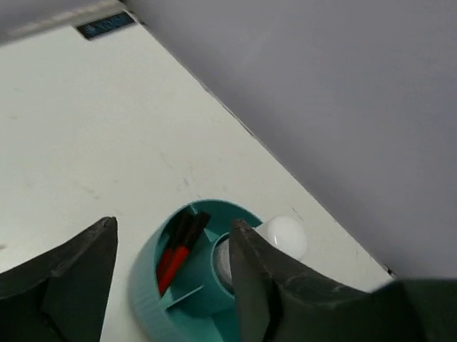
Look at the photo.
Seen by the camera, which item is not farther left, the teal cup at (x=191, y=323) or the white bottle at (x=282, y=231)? the white bottle
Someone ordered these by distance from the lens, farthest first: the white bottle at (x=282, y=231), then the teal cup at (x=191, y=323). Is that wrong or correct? wrong
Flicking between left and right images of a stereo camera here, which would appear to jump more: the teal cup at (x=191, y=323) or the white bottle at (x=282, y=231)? the white bottle
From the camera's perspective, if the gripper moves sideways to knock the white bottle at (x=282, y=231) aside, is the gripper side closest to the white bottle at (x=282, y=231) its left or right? right
